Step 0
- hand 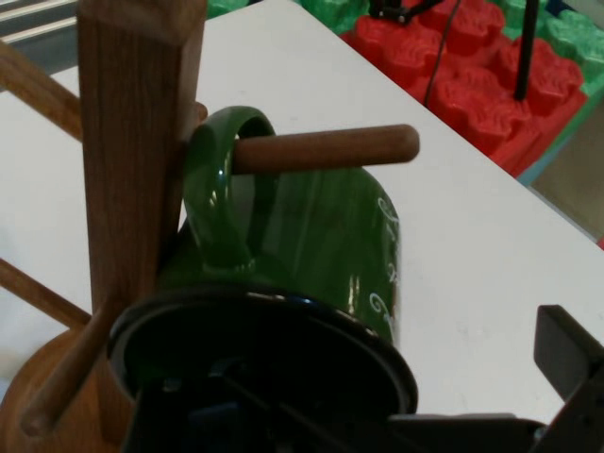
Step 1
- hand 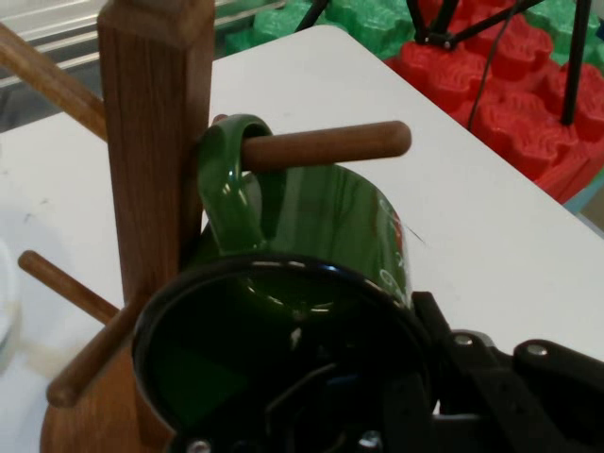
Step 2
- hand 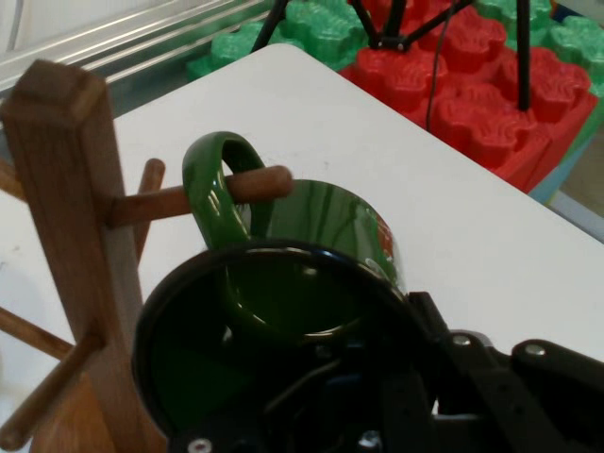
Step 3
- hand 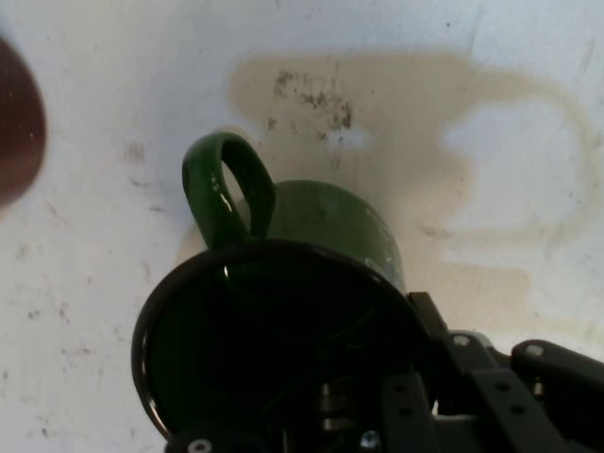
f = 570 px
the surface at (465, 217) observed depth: 0.24 m
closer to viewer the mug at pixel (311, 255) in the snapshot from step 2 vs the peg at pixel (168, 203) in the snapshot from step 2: the mug
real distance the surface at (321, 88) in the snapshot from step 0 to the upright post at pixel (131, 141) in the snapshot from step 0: 0.51 m
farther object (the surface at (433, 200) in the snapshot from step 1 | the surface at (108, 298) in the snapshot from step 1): the surface at (433, 200) in the snapshot from step 1
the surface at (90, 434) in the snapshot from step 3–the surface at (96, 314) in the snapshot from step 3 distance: 0.07 m
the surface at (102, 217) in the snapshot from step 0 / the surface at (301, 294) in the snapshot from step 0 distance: 0.06 m
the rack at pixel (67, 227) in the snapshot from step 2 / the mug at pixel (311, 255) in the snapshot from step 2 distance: 0.08 m
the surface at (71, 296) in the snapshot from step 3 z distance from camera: 0.28 m
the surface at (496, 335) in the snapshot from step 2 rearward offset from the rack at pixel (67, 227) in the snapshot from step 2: 0.32 m
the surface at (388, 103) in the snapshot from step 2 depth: 0.83 m
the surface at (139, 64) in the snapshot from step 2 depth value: 0.79 m
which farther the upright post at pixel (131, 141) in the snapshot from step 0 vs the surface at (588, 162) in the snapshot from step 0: the surface at (588, 162) in the snapshot from step 0
